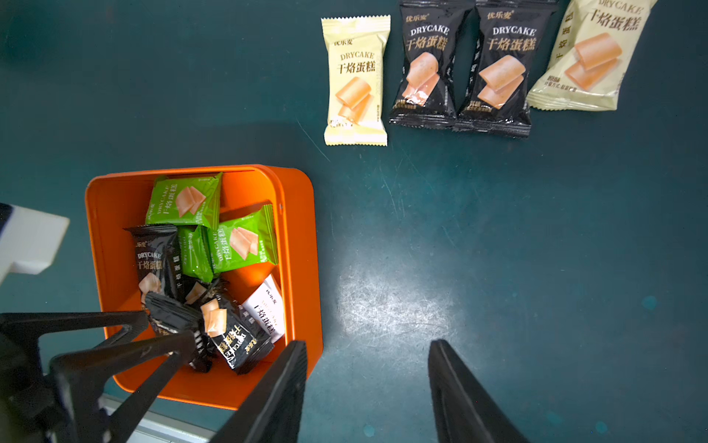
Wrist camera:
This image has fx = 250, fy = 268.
Q: In this wrist-cam shot, is the yellow packet near (x=601, y=25) on the left or the right side of the fingers?
A: right
Q: lateral/vertical alignment correction for the black packet near (x=512, y=20)
I need it in mm. A rough figure will do.
A: right: 109 / up: 127
Q: Robot, how far forward along the approach axis is the black packet near (x=512, y=20) from your fingertips? I need it in mm. A rough figure will do. Number only.
A: 152
Q: What depth does the camera see the yellow packet near (x=601, y=25) at? I need it in mm. A rough figure will do. Number only.
A: 164
Q: According to the camera on the gripper, do we move up or down to point at the yellow packet near (x=601, y=25)?
A: up
